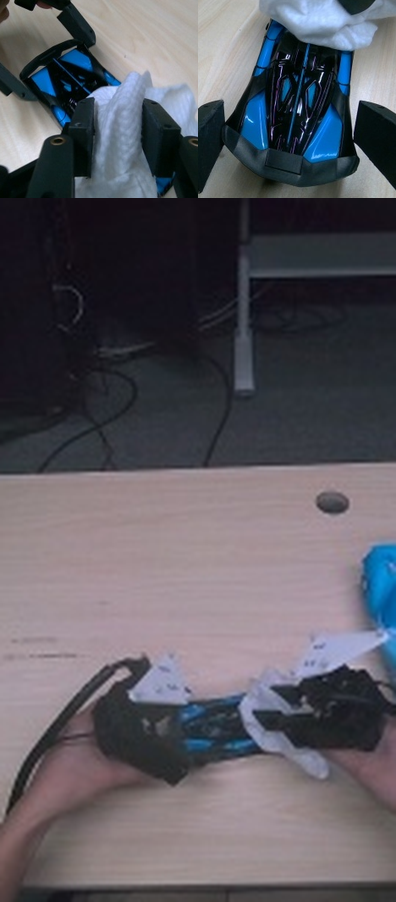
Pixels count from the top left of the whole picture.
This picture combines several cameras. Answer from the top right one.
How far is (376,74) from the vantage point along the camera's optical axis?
0.500 feet

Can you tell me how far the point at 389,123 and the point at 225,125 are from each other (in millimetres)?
70

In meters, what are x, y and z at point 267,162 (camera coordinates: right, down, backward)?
(-0.014, 0.030, -0.084)

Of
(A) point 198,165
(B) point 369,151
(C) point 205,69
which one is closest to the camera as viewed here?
(A) point 198,165

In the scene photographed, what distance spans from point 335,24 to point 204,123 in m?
0.087

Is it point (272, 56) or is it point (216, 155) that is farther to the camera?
point (272, 56)

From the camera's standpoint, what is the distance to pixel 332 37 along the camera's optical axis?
0.373 feet

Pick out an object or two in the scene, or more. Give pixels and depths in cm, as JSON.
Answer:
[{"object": "car", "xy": [297, 112], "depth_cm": 10.1}]

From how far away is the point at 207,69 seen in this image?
14.0cm

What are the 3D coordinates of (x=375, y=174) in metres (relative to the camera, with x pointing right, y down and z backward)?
(0.047, 0.046, -0.118)

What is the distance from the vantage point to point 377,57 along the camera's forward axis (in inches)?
6.32

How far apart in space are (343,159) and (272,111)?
0.137 feet

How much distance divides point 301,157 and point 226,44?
11.8 cm

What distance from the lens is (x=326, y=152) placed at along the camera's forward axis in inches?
3.66

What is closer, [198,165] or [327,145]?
[198,165]

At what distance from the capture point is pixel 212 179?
0.348 feet

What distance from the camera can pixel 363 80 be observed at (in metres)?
0.149

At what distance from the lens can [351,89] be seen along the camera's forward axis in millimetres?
144
